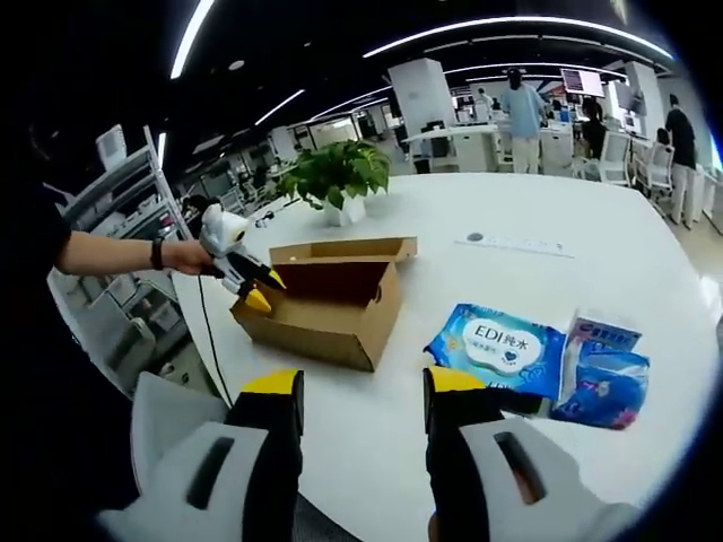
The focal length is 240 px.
> How far from the camera would you say the box at (x=321, y=311) is in inches?
In camera coordinates, the box at (x=321, y=311) has a depth of 18.6 inches.
> Is the gap between the camera and the potted plant at (x=334, y=169) smaller than 20 inches? Write 1 for yes and 0 for no.
0
> Is the spot at (x=528, y=412) farther from the camera than the spot at (x=451, y=121)? Write 1 for yes and 0 for no.
0
> In terms of depth, which comes first from the camera: the spot at (x=175, y=299) or the spot at (x=533, y=168)?
Of the spot at (x=533, y=168) and the spot at (x=175, y=299), the one nearer the lens is the spot at (x=175, y=299).
> quick q: the spot at (x=334, y=216) farther from cam than the spot at (x=385, y=134)? Write 1 for yes and 0 for no.
0
> Give me the depth of the spot at (x=343, y=110). (in inches)
The picture puts the spot at (x=343, y=110) at a depth of 206.0 inches.
